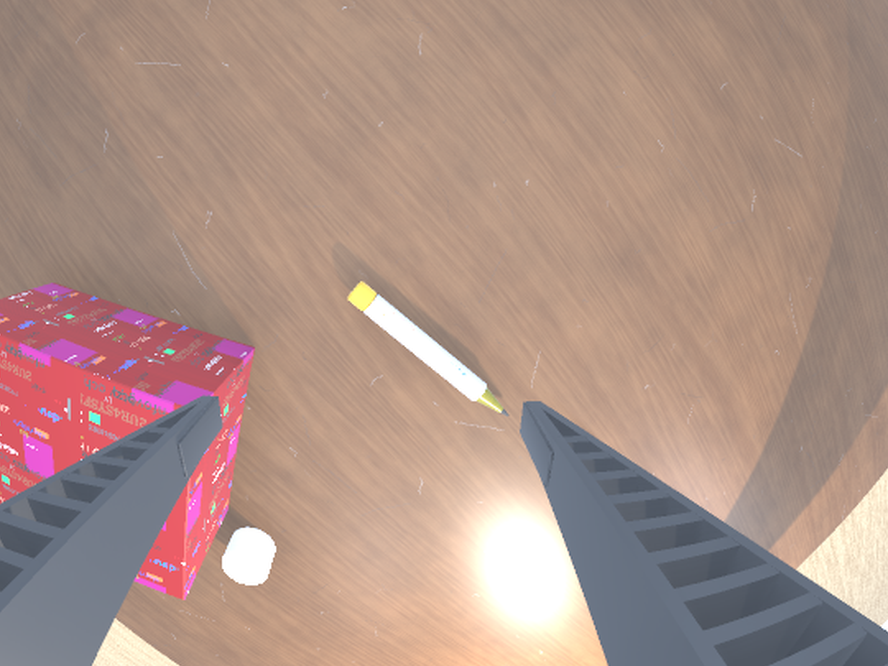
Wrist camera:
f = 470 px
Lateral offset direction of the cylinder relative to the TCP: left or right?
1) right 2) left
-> 2) left
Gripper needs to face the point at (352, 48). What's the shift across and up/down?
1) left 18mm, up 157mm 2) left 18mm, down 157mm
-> 1) left 18mm, up 157mm
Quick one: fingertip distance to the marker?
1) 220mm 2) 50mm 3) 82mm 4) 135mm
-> 4) 135mm
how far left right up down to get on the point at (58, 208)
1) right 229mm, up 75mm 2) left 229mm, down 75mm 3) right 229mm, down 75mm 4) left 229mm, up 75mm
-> 4) left 229mm, up 75mm
